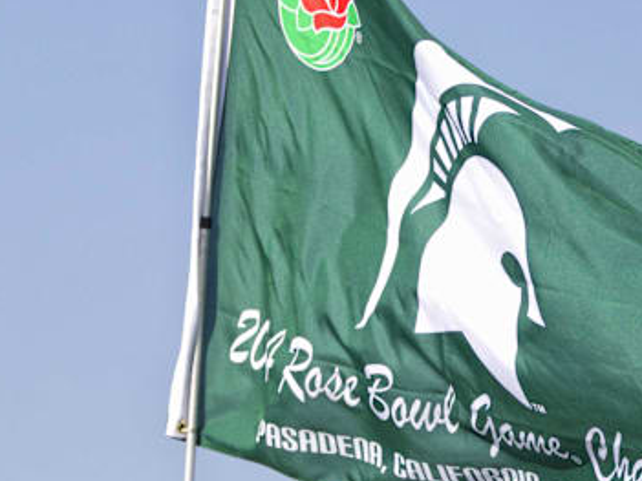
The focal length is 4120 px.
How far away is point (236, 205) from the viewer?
821 inches

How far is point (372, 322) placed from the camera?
69.0ft

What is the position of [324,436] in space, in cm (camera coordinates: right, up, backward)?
(2, -97, -2037)

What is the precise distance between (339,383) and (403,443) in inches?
18.3

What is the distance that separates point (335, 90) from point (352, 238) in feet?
2.83

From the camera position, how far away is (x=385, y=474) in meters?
20.7

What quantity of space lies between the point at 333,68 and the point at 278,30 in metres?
0.37

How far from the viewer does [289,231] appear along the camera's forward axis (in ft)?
68.8

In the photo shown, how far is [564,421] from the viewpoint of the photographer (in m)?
21.7

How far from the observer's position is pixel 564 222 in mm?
22784

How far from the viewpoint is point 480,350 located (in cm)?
2152

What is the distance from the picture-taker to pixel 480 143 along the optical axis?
22.5m

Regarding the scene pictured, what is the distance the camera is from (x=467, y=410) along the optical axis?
2126 cm

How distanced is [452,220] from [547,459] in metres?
1.41

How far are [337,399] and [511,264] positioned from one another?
2068 mm

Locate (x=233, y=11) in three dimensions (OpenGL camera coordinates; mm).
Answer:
(-457, 1191, -21458)

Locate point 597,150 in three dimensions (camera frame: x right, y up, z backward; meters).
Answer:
(1.55, 0.50, -23.16)

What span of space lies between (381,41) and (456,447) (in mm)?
2377
